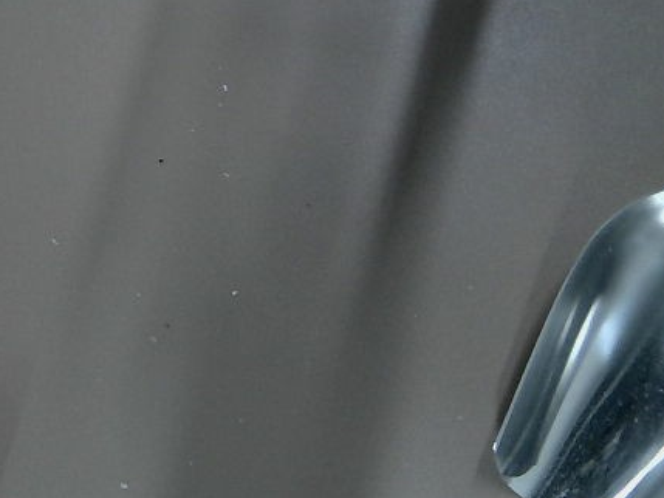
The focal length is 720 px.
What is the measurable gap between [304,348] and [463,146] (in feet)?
0.365

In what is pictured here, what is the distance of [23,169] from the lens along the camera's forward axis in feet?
1.065

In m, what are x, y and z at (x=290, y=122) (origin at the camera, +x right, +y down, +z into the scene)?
(-0.019, -0.056, 0.316)

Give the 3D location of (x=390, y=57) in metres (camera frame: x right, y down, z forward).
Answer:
(0.026, -0.084, 0.314)

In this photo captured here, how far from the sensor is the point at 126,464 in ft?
1.024

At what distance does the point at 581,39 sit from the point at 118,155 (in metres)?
0.209

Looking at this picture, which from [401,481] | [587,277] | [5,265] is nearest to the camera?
[587,277]

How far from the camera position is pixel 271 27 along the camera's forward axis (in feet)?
1.049

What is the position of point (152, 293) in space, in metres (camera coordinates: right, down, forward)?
(-0.080, 0.020, 0.316)

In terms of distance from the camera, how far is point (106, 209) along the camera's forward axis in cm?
32.0

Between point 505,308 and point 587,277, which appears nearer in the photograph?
point 587,277

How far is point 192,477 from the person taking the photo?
30.9 centimetres

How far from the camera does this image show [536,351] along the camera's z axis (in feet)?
0.924

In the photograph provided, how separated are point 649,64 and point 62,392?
29.1 cm

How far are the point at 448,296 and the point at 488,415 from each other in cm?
5.2

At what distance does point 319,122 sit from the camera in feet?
1.034

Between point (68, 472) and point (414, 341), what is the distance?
162 millimetres

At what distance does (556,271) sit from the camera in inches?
11.94

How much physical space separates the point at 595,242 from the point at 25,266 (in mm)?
242

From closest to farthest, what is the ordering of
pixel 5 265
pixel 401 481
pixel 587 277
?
1. pixel 587 277
2. pixel 401 481
3. pixel 5 265

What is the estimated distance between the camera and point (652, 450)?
27.3 cm

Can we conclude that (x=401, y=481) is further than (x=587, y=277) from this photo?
Yes
